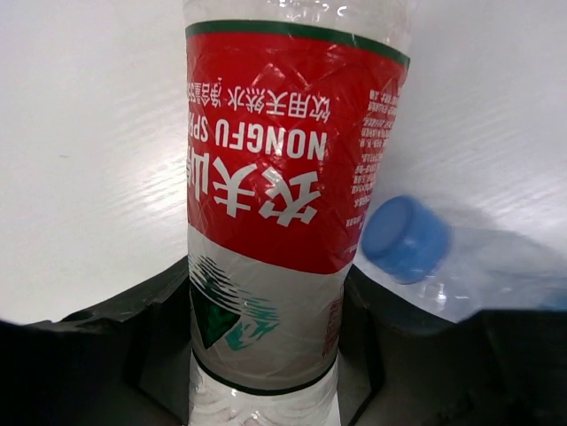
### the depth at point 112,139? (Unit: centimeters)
18.0

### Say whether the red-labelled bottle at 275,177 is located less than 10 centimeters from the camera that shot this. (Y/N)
Y

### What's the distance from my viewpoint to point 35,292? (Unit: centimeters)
20.5

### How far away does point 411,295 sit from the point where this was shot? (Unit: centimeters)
19.4

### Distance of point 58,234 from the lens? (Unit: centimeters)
19.5

